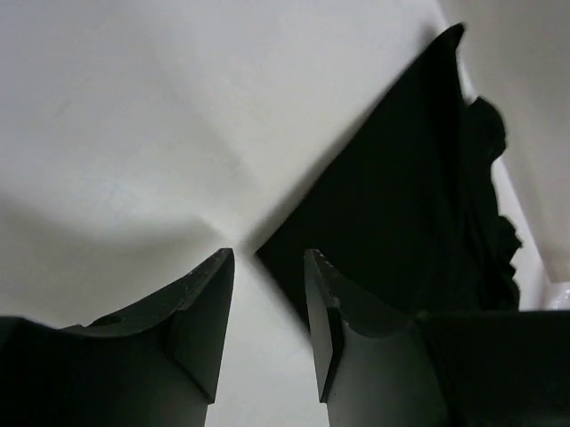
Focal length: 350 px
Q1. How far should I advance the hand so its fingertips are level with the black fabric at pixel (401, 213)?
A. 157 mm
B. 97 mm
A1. B

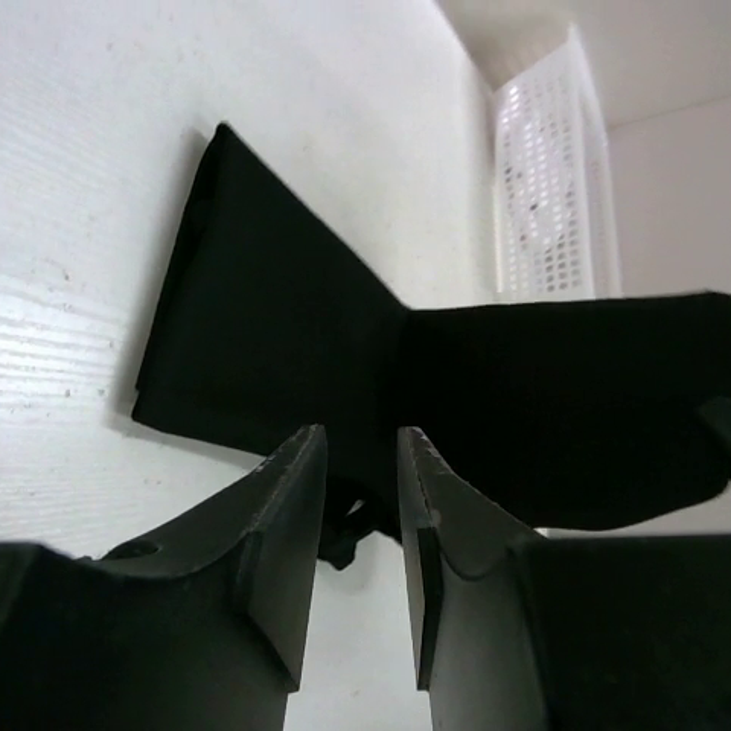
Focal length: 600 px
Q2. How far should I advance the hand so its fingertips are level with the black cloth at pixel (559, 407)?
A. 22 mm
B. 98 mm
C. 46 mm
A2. B

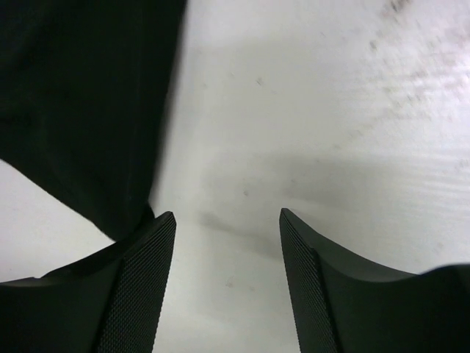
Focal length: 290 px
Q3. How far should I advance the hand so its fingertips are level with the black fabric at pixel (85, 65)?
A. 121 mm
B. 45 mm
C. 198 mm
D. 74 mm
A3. A

